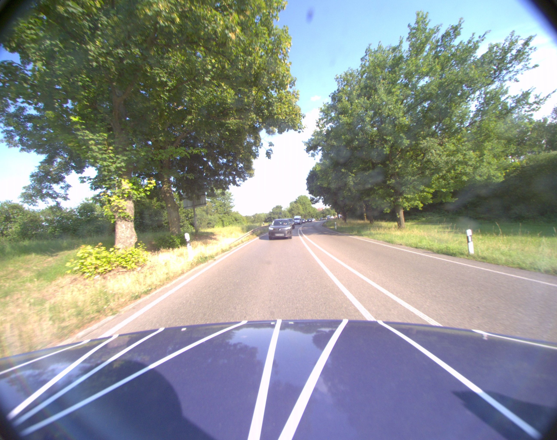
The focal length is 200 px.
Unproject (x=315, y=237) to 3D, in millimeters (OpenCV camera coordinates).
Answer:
(3033, 1319, 16380)

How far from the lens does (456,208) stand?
39.2 m

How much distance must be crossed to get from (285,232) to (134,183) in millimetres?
10878

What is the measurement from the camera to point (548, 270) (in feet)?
17.5

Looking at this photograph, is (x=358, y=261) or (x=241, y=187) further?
(x=241, y=187)

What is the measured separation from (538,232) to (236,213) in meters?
39.9

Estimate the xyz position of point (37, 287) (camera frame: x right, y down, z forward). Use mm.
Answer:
(-6644, 1787, 5374)

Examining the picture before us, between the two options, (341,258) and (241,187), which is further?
(241,187)

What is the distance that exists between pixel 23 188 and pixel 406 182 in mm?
23886

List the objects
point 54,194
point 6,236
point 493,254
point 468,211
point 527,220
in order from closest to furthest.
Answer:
point 493,254 → point 54,194 → point 6,236 → point 527,220 → point 468,211

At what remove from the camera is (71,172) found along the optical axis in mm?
9715

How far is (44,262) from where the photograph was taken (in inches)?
273

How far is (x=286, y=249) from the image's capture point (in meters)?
10.9

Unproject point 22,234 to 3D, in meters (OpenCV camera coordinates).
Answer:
(-19.18, 0.92, 14.61)

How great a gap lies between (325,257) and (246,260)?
341 centimetres

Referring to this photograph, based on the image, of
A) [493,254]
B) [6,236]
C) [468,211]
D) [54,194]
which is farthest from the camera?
[468,211]

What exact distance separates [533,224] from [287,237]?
24.8m

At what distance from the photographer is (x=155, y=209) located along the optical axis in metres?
23.5

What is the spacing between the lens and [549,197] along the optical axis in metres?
22.0

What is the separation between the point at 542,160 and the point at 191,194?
123ft

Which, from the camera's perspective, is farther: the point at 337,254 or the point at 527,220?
the point at 527,220

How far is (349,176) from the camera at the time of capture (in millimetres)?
23481

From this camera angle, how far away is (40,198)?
771cm
